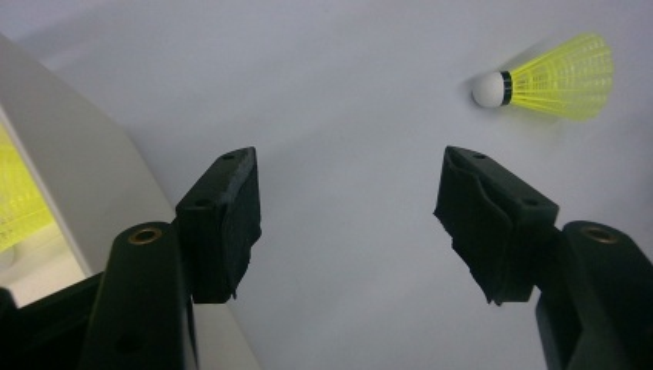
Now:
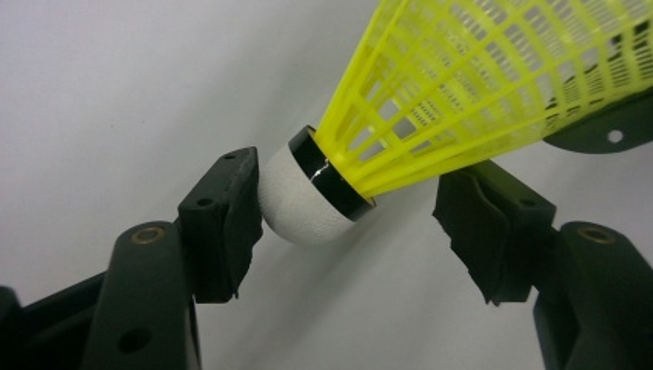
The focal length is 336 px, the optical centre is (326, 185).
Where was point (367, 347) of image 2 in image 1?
[398, 305]
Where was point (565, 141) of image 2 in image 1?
moved
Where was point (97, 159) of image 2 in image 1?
[286, 161]
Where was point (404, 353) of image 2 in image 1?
[417, 315]
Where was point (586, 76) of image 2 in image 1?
moved
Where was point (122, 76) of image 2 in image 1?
[310, 123]
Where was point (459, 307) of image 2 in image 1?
[453, 299]
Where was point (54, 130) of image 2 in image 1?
[269, 140]
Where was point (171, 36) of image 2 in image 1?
[341, 110]
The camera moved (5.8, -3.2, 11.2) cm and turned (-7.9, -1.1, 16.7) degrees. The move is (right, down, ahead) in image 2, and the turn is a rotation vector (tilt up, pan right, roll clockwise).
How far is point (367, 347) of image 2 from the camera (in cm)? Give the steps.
Same point in image 1: (398, 305)
Lens distortion: small
Corrected for the turn = (398, 305) rotated by (7.9, 1.1, -16.7) degrees = (426, 230)
Shift in y = 230 - 347 = -117 px
Pixels from centre = 230 - 185 = 45 px
Depth = (focal length * move down - pixels from centre * move ahead) / shift = (336 * (-3.2) - 45 * 11.2) / (-117) = (-1075.2 - 504) / (-117) = -1579.2 / (-117) = 13.5 cm
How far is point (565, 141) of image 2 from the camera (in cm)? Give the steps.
Same point in image 1: it moved, so can't triangulate
Depth by eye ~ 7.2 cm
